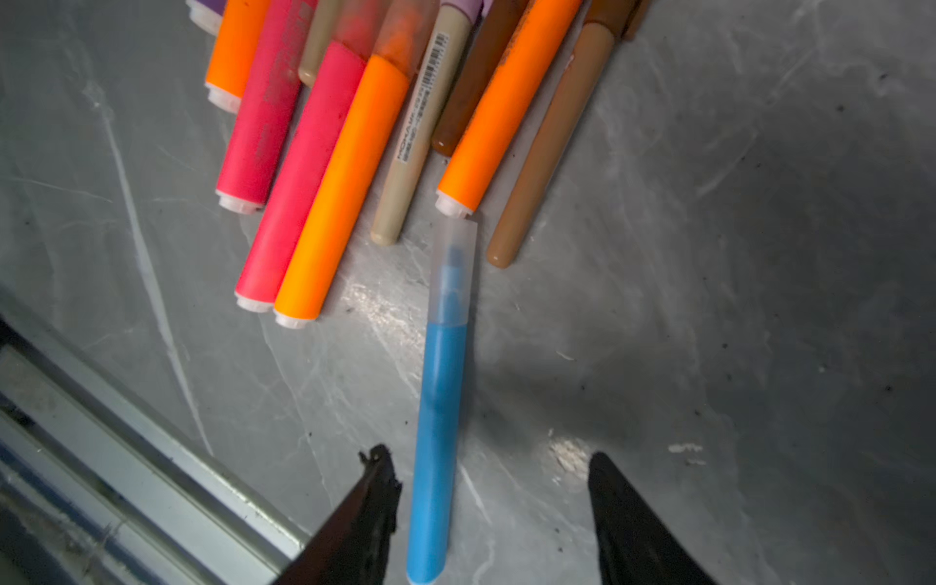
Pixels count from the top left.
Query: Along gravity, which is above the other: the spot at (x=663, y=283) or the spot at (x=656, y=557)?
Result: the spot at (x=656, y=557)
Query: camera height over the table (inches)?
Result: 4.9 inches
